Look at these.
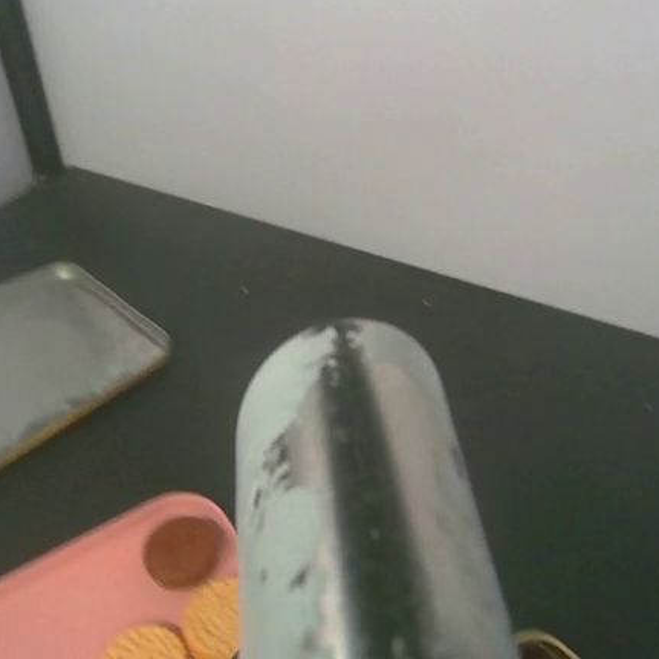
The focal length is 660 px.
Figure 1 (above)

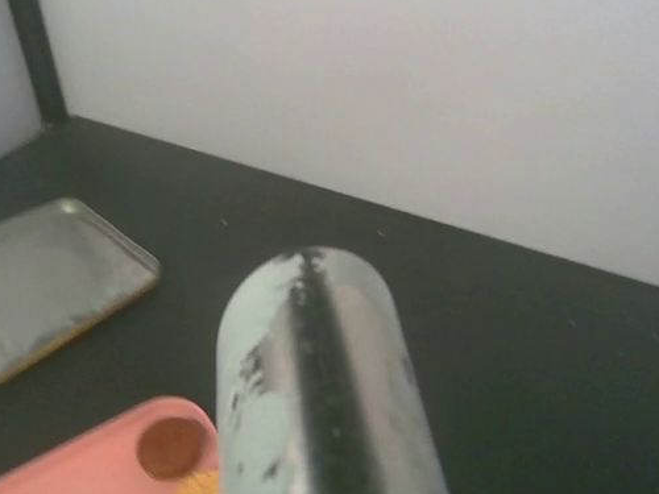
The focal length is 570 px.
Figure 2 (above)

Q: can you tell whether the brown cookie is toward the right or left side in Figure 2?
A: Left.
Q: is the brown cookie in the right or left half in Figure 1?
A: Left.
